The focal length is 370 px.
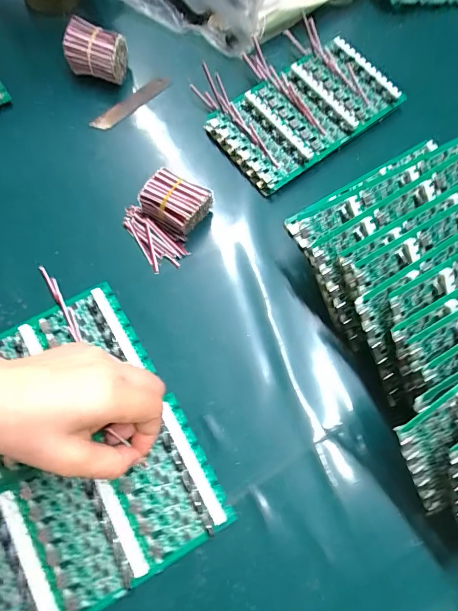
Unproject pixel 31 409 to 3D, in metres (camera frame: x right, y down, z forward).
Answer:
(-0.116, 0.061, 0.217)

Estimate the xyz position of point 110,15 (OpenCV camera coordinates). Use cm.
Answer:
(-13.6, -33.1, 42.2)

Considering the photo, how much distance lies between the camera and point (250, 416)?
30.4cm

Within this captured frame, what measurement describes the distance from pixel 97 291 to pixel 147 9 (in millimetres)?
336

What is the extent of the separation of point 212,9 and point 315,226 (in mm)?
293

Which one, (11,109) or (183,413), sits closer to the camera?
(183,413)

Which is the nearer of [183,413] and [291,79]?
[183,413]

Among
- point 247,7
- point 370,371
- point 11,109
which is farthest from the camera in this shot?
point 247,7

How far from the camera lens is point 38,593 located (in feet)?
0.827

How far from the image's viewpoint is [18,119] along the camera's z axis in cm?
36.5

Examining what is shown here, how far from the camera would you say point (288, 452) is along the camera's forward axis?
29.8cm

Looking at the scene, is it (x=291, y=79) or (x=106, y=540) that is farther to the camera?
(x=291, y=79)

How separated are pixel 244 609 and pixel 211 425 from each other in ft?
0.415

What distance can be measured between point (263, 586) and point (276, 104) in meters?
0.423

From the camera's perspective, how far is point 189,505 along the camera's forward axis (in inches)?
10.85

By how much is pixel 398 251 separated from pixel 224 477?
0.722ft

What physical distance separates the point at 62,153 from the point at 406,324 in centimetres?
35.2

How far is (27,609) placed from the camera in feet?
0.824

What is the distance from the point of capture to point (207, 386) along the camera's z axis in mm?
307

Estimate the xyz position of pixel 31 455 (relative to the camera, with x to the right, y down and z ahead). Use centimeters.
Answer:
(-11.7, 8.9, 21.9)

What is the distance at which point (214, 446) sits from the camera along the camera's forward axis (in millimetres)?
293

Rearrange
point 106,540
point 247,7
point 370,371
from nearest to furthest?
point 106,540, point 370,371, point 247,7

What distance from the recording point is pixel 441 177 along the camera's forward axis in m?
0.313
